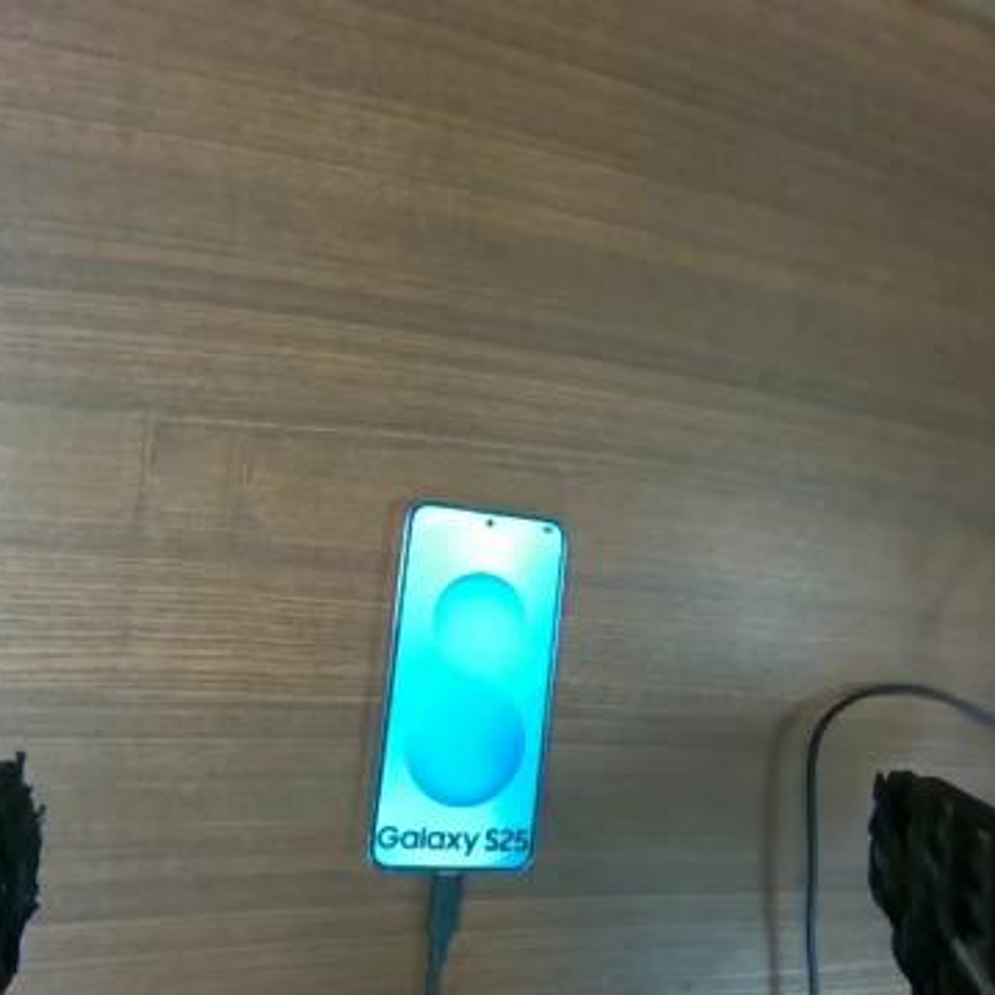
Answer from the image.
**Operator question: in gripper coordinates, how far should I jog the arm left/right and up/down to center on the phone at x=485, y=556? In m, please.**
You'd move 0.006 meters right and 0.113 meters down.

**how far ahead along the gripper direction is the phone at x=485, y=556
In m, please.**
0.253 meters more.

